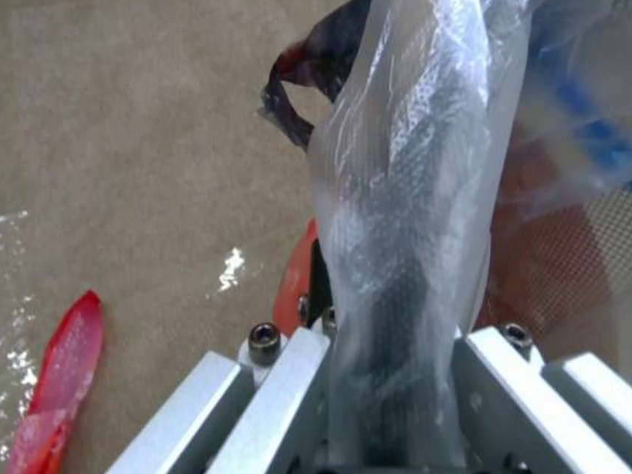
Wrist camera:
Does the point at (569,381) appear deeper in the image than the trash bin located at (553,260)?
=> no
